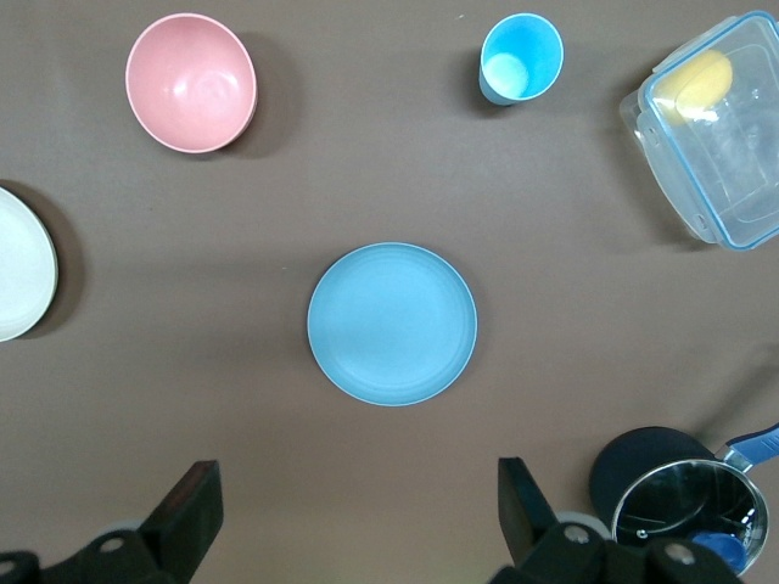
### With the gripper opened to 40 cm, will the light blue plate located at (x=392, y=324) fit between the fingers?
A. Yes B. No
A. Yes

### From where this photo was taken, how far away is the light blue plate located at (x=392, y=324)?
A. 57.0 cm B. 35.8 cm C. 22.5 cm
A. 57.0 cm

